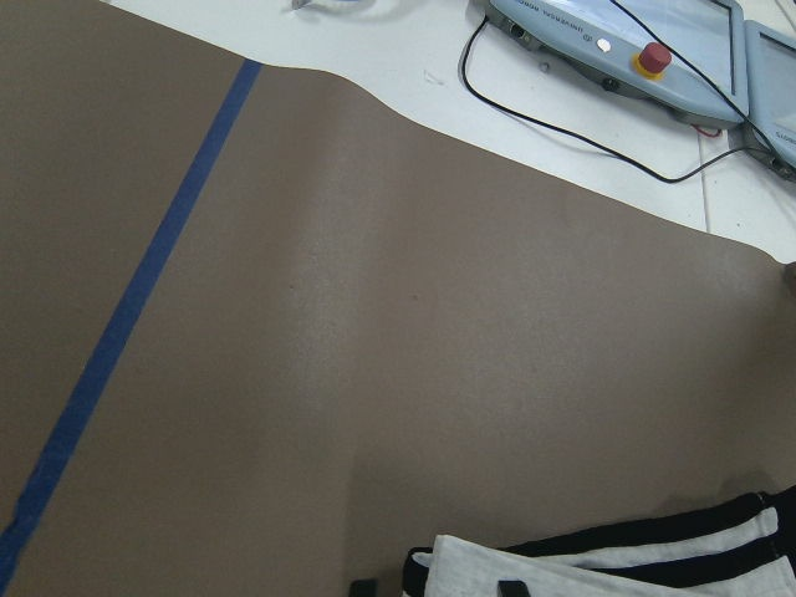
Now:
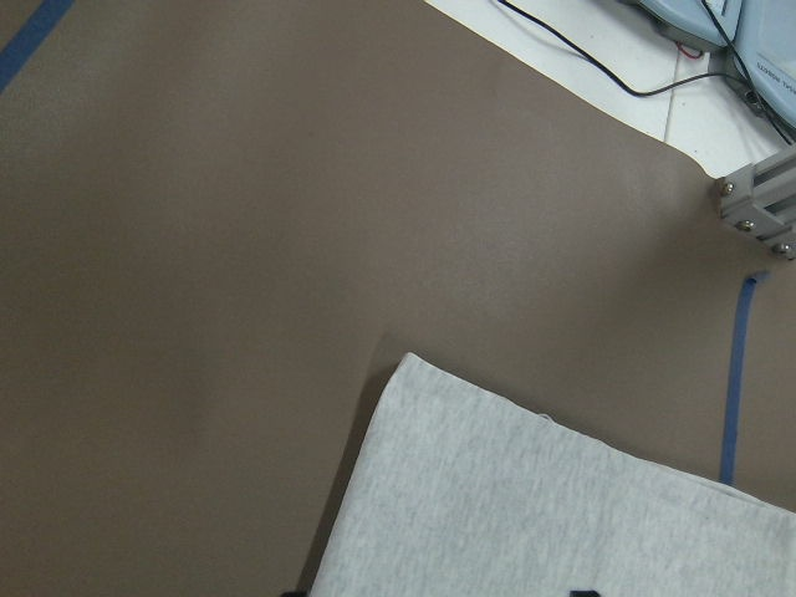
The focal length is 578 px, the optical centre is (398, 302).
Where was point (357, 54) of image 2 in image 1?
[439, 212]
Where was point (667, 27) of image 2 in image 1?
[685, 115]
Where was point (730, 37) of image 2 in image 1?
[745, 113]
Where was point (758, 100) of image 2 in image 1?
[784, 166]
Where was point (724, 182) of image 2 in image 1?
[795, 266]
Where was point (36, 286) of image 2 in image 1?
[200, 500]
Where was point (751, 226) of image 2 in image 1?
out of view
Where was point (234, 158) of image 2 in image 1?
[352, 335]
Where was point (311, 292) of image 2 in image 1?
[447, 456]
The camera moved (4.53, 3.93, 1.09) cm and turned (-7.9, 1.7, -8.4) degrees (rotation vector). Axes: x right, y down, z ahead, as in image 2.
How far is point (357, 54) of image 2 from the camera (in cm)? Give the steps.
Match in image 1: (439, 212)
Lens distortion: small
Without the rotation = (439, 212) rotated by (7.9, -1.7, 8.4) degrees = (442, 135)
Parallax in x = 442 - 357 = 85 px
Pixels from centre = 442 - 398 = 44 px
Depth = (focal length · move right - pixels from centre · move ahead) / parallax = (578 · 4.53 - 44 · 1.09) / 85 = (2618.34 - 47.96) / 85 = 2570.38 / 85 = 30.2 cm
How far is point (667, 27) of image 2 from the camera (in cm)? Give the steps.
Match in image 1: (685, 115)
Lens distortion: small
Without the rotation = (685, 115) rotated by (7.9, -1.7, 8.4) degrees = (709, 72)
Parallax in y = 72 - 27 = 45 px
Pixels from centre = 72 - 302 = -230 px
Depth = (focal length · move down - pixels from centre · move ahead) / parallax = (578 · 3.93 - (-230) · 1.09) / 45 = (2271.54 - (-250.7)) / 45 = 2522.24 / 45 = 56.0 cm
